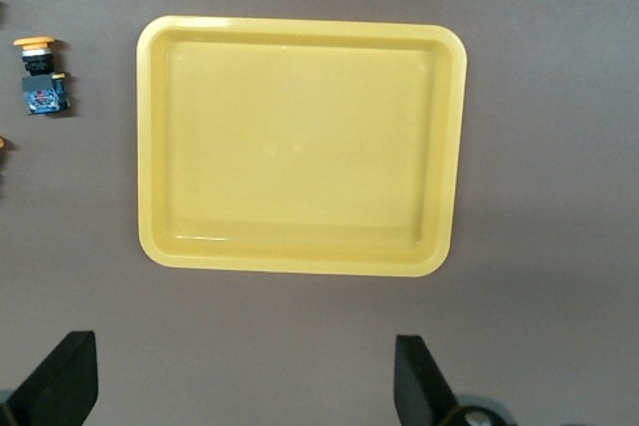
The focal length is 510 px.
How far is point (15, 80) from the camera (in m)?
0.549
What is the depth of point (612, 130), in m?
0.542
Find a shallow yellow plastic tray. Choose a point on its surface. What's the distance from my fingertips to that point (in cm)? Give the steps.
Where the fingertips would meet: pixel (252, 346), depth ≈ 16.4 cm
Shallow yellow plastic tray: pixel (301, 139), depth ≈ 55.1 cm
Ahead = object depth - fingertip depth = 55.1 - 16.4 = 38.7 cm
Right of the fingertips ≈ 2.8 cm
Down from the fingertips ≈ -8.4 cm
Straight-line distance = √(ahead² + right² + down²) = √(38.7² + 2.8² + (-8.4)²) = 39.7 cm
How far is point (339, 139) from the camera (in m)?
0.550
